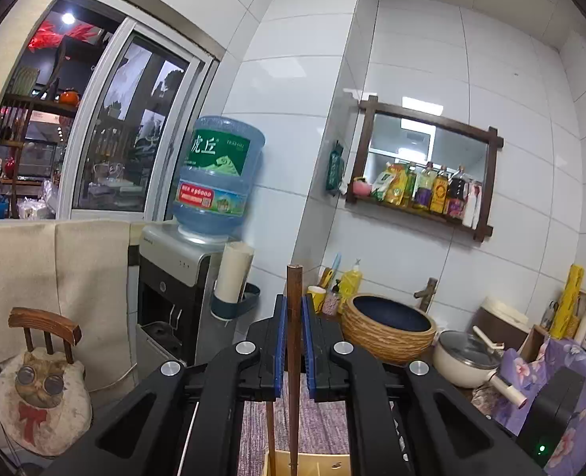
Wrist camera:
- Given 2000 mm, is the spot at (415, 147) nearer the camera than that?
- Yep
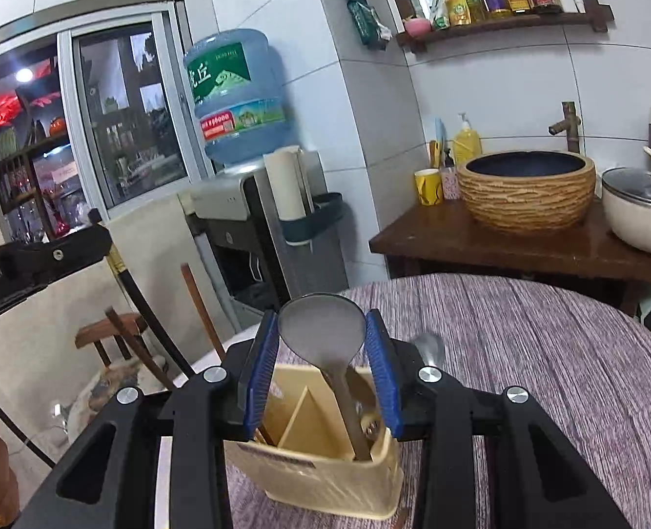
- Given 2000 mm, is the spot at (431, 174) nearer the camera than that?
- Yep
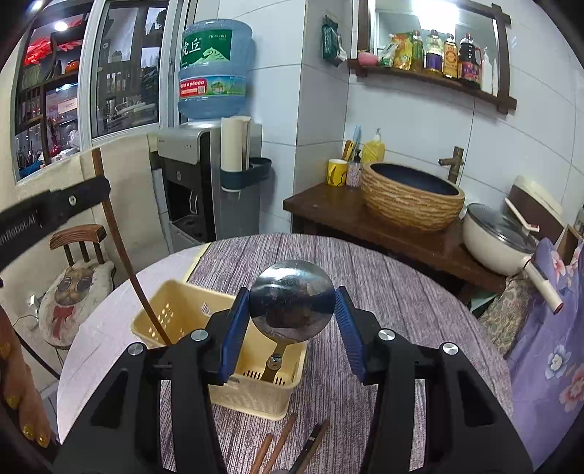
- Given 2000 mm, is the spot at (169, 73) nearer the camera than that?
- Yep
